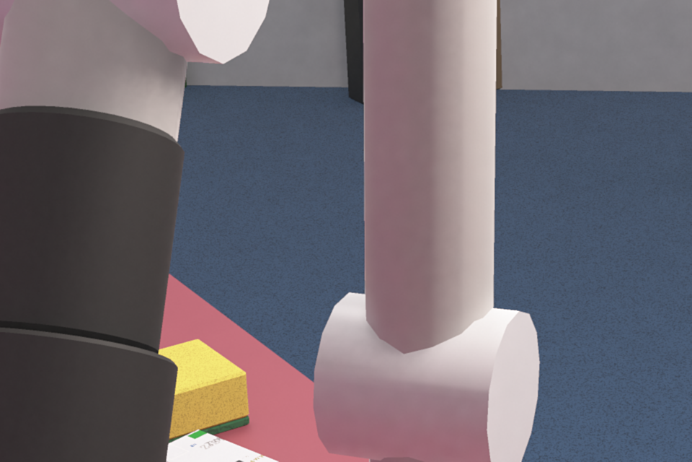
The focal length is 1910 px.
(1) Determine the distance from the point at x=543, y=376 to the point at x=263, y=323. Measure in m. Format: JSON
Solution: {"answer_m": 0.49}
(2) Determine the distance from the point at x=501, y=209 to the point at x=226, y=393. Measure in m. Format: JSON
Solution: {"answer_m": 2.24}
(3) Determine the distance from the point at x=107, y=361 to the point at x=613, y=66. Measure in m. Format: JSON
Solution: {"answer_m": 3.68}
(4) Depth of the point at x=226, y=393 from the viewer, in m? Format: JSON
Solution: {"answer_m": 1.32}
(5) I need to know which of the point at x=107, y=361 and the point at x=664, y=304 is farther from the camera. Format: JSON
Solution: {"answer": "point at x=664, y=304"}
(6) Checking: how far is the point at x=501, y=209 from my camera right now, in m? Format: JSON
Solution: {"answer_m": 3.52}
(7) Depth comparison between the point at x=613, y=66 and the point at x=263, y=323: which is farther? Format: JSON
Solution: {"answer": "point at x=613, y=66"}
